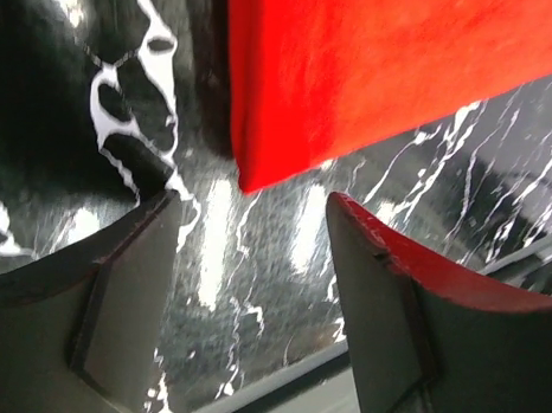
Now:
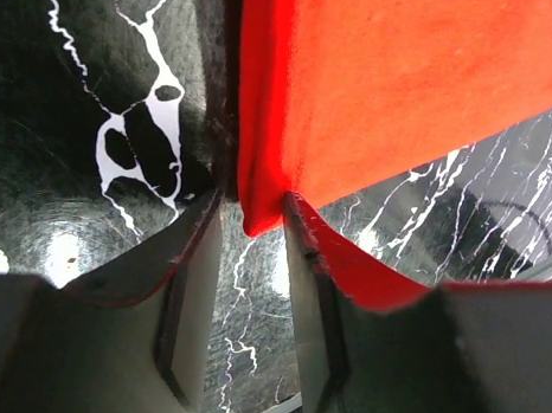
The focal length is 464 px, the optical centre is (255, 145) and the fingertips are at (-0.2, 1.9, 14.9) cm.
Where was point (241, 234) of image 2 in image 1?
[240, 193]
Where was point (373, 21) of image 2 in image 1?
out of view
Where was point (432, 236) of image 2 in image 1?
[442, 200]
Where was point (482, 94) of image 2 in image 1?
[486, 49]
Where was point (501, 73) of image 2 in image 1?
[506, 27]
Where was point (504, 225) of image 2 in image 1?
[517, 191]
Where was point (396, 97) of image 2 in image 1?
[394, 51]
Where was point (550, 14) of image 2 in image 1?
out of view
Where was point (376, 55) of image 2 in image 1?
[371, 4]
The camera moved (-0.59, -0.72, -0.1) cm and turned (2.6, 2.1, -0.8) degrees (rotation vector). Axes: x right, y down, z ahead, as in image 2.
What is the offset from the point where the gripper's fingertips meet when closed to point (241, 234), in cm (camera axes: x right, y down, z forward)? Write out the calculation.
Same point in image 1: (240, 193)
Lens distortion: small
Without the rotation = (240, 193) rotated by (-2.6, -2.1, 0.8) degrees = (222, 214)
Disparity in y = 214 - 234 = -20 px
Pixels from centre = 214 - 145 = 69 px
Depth = (focal length * move down - pixels from centre * move ahead) / disparity = (464 * (-0.72) - 69 * (-0.1)) / (-20) = (-334.08 - (-6.9)) / (-20) = -327.18 / (-20) = 16.4 cm
Right of the camera = (x - centre x) * depth / focal length = (241 - 255) * 16.4 / 464 = -0.5 cm
Down from the camera = (y - centre y) * depth / focal length = (234 - 145) * 16.4 / 464 = 3.1 cm
From the fingertips = (right, down, depth) - fingertips = (-0.5, 3.1, 16.4) - (-0.2, 1.9, 14.9) = (-0.3, 1.2, 1.5) cm
If I closed now, would that point be between the fingertips? no
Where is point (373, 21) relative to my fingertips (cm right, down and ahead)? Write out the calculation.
Same point in image 1: out of view, so can't triangulate
Estimated depth ~ 13.3 cm
Right of the camera = (x - centre x) * depth / focal length = (373 - 255) * 13.3 / 464 = 3.4 cm
Down from the camera = (y - centre y) * depth / focal length = (21 - 145) * 13.3 / 464 = -3.6 cm
From the fingertips = (right, down, depth) - fingertips = (3.4, -3.6, 13.3) - (-0.2, 1.9, 14.9) = (3.6, -5.5, -1.6) cm
If I closed now, would that point be between the fingertips? no
